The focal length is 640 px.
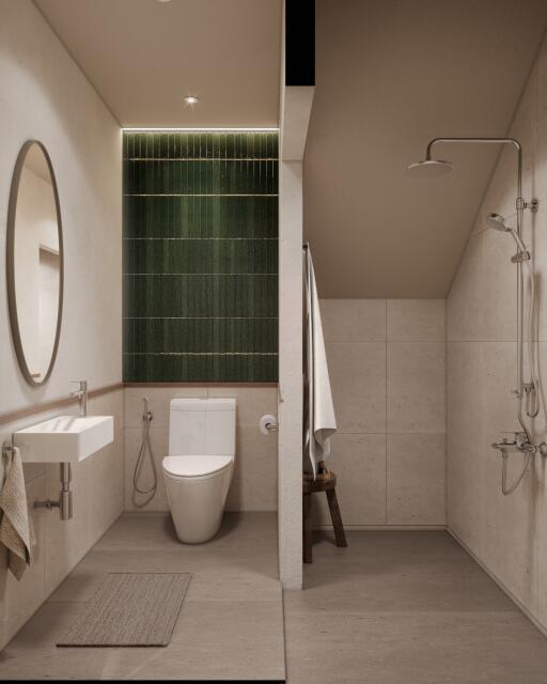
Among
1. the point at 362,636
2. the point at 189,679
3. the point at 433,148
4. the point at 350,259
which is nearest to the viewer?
the point at 189,679

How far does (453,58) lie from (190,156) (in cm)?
205

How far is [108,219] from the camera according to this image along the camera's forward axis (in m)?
3.93

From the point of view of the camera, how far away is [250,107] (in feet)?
12.9

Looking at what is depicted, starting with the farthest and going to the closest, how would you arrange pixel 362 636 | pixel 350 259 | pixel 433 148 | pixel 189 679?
pixel 350 259, pixel 433 148, pixel 362 636, pixel 189 679

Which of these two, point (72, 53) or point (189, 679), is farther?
point (72, 53)

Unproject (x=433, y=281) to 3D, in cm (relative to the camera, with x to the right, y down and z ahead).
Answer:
(98, -37, 392)

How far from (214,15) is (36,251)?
1.30 m

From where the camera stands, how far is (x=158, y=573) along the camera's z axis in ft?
10.5

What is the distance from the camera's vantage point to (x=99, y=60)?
3268 mm

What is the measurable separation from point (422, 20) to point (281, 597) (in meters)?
2.61

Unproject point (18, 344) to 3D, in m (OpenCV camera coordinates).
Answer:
(-0.99, 0.01, 2.49)

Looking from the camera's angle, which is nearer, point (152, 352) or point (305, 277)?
point (305, 277)

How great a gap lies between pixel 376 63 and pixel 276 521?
278 centimetres

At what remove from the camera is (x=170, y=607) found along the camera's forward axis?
2756 mm

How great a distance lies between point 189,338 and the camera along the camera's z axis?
4.37 meters

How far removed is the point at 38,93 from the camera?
2.76m

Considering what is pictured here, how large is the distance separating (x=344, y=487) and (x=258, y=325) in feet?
4.01

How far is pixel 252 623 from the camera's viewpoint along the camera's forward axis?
8.64ft

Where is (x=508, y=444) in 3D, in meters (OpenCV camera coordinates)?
(1.02, 0.45, 2.78)

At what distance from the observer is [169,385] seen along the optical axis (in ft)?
14.3

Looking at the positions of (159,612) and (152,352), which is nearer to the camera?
(159,612)

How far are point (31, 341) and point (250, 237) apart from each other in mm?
2056
